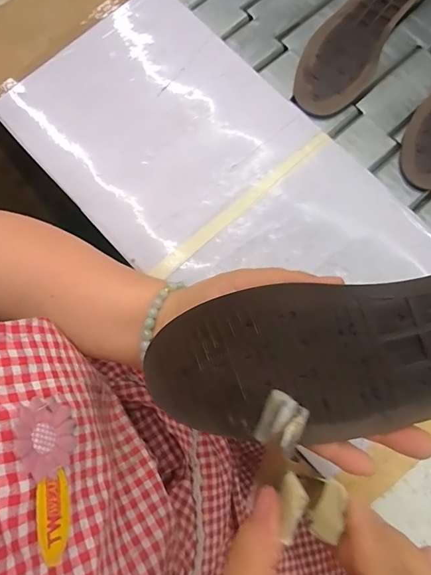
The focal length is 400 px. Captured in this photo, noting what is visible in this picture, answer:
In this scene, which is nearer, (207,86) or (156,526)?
(156,526)

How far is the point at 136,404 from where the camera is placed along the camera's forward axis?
1.210 ft

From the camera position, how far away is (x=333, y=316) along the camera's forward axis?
213 mm

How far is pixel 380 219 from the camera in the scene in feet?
1.344

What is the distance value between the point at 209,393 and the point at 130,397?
0.156 meters

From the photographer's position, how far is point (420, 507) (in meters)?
0.343

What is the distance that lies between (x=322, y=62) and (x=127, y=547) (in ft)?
1.741

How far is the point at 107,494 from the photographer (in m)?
0.237

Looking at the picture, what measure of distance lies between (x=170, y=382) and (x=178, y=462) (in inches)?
6.29

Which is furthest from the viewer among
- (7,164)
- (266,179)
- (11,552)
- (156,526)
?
(7,164)

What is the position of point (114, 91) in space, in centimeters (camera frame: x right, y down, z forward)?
(-11.2, -21.5, 43.3)

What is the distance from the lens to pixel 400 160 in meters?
0.469

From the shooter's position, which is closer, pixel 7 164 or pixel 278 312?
pixel 278 312

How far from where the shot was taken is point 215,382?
0.238 metres

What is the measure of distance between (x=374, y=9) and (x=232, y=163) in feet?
0.998

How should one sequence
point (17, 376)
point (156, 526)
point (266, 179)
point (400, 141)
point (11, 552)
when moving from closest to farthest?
point (11, 552)
point (17, 376)
point (156, 526)
point (266, 179)
point (400, 141)

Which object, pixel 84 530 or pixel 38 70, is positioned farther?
pixel 38 70

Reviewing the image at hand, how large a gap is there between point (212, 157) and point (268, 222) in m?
0.096

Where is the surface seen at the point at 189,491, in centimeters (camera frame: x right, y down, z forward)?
(-2.3, 18.2, 36.2)

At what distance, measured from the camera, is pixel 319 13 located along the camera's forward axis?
20.15 inches

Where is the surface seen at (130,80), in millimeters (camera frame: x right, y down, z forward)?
(-94, -230, 437)

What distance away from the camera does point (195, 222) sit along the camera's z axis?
1.325 ft

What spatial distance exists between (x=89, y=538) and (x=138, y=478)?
0.063m
